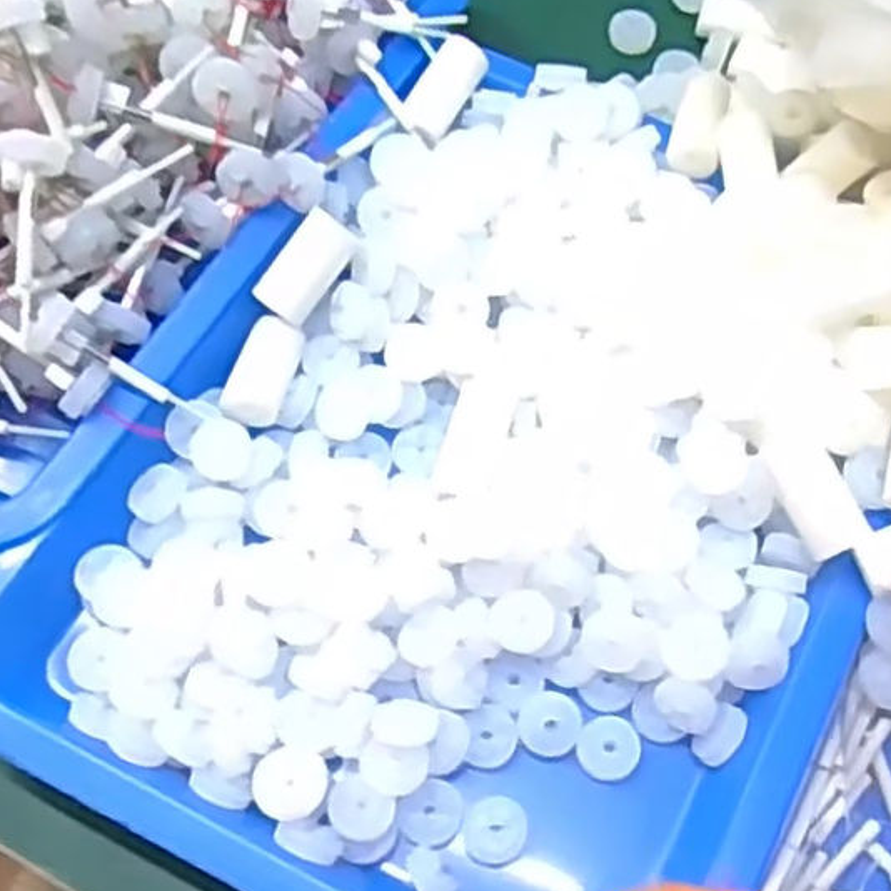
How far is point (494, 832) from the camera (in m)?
0.334
